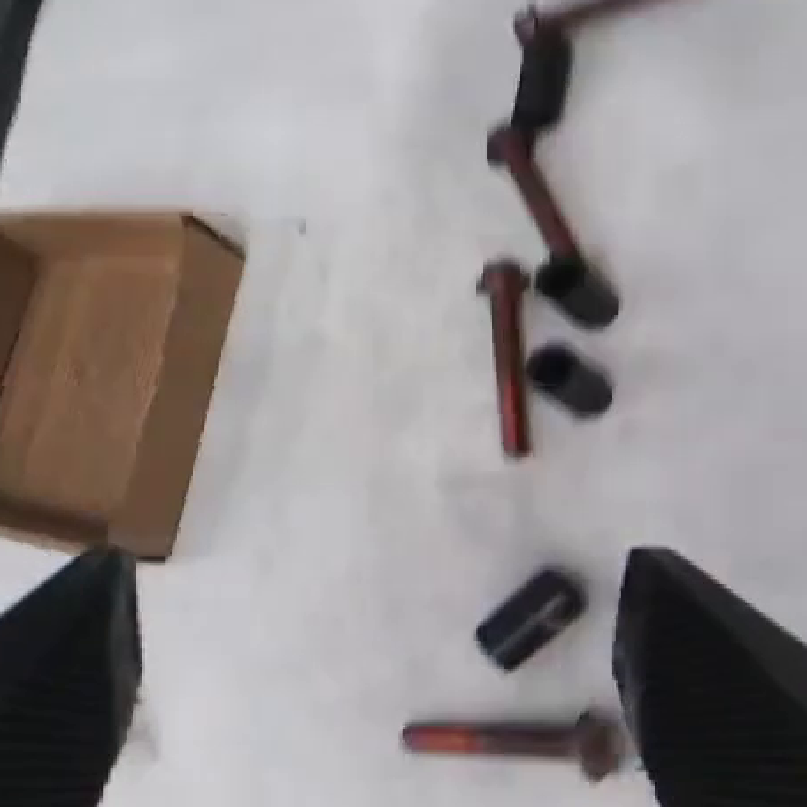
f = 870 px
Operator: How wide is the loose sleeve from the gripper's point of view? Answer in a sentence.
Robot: The estimated width of the loose sleeve is 0.7 inches.
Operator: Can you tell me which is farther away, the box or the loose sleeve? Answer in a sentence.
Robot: As for the box and the loose sleeve, the farther away is the box.
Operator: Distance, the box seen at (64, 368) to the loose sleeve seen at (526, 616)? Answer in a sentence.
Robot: Between the box and the loose sleeve, the distance is 10.8 inches.
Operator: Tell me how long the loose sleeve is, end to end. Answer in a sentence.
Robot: End to end, the loose sleeve spans about 1.5 inches.
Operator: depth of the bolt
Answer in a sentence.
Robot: Along the camera's viewing axis, the bolt is 10.8 inches out.
